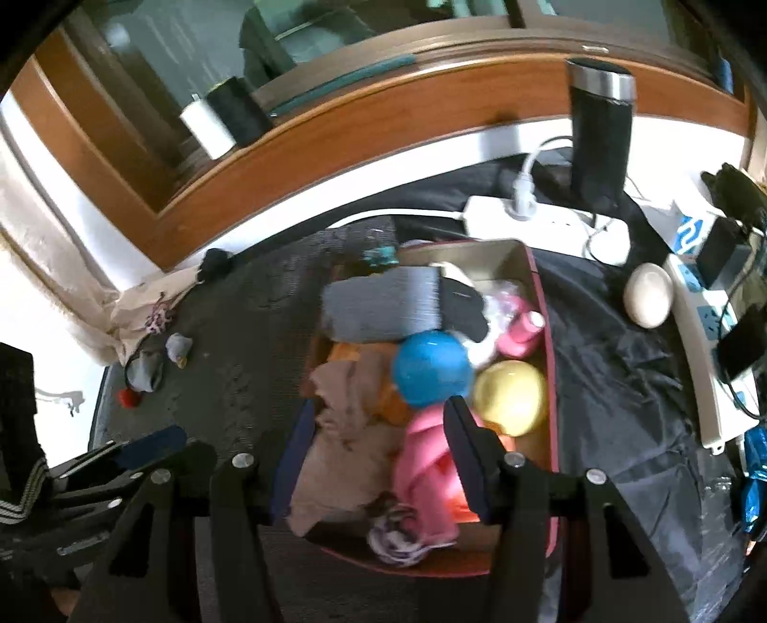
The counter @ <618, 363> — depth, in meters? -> 0.182 meters
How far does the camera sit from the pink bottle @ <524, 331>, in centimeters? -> 18.0 centimeters
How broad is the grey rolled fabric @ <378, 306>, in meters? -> 0.046 meters
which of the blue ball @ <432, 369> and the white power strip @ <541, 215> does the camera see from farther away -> the white power strip
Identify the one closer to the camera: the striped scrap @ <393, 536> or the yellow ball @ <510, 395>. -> the striped scrap
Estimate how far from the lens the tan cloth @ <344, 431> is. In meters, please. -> 0.167 meters
